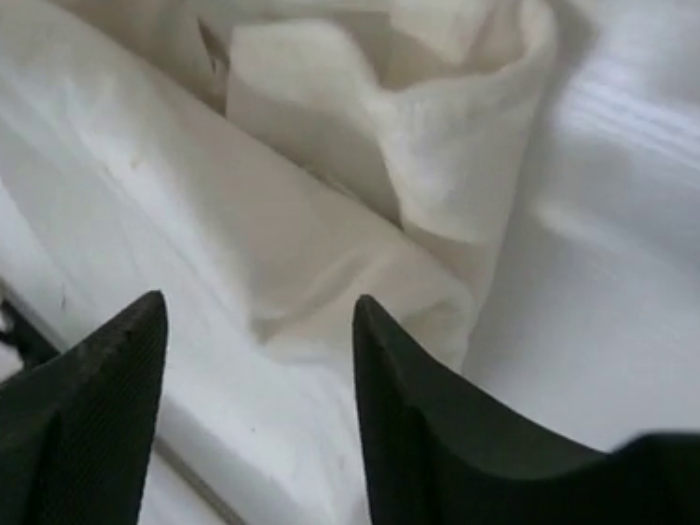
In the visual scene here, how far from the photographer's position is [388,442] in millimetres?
92

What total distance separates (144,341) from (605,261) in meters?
0.117

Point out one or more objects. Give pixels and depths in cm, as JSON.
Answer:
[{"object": "shirt", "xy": [289, 185], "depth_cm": 20.8}]

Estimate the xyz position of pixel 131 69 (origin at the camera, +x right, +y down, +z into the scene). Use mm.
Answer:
(-63, -55, 202)

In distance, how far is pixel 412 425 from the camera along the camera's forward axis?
0.085 metres

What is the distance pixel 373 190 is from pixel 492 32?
63mm

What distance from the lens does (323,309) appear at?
198 mm

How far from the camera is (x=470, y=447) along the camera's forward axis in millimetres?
77

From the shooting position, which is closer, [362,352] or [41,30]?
[362,352]

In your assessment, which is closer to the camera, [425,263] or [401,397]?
[401,397]

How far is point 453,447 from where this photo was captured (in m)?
0.076

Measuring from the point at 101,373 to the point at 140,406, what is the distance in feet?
0.062

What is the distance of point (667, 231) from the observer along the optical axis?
169 millimetres

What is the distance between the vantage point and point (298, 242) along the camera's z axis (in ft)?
0.656

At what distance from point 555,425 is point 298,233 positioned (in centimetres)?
9.8

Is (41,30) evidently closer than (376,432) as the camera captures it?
No

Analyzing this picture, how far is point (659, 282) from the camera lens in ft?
0.583

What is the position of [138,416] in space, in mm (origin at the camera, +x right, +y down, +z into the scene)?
(-33, 24, 114)
